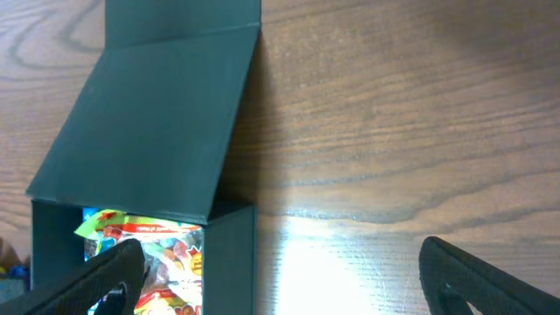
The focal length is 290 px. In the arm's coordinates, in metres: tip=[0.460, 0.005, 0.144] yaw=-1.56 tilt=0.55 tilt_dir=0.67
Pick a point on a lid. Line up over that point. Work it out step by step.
Lid: at (133, 161)
Going straight down, the gripper lands at: (342, 198)
Offset right in the picture: about -0.162 m
Offset up in the picture: about 0.031 m
Picture right, in the arm's axes = (cos(yaw), sin(yaw)) = (cos(-1.56), sin(-1.56)) = (0.011, -1.000)
Picture up, in the arm's axes = (-sin(yaw), cos(yaw)) = (1.000, 0.011)
Move = offset right * picture right + offset up * picture up = -0.162 * (0.011, -1.000) + 0.031 * (1.000, 0.011) = (0.029, 0.162) m
Target = tip + move = (0.460, 0.005) + (0.029, 0.162) = (0.489, 0.167) m
Distance to move = sqrt(0.029^2 + 0.162^2) = 0.165 m
Lined up already (within 0.02 m)? 0.165 >= 0.02, so no
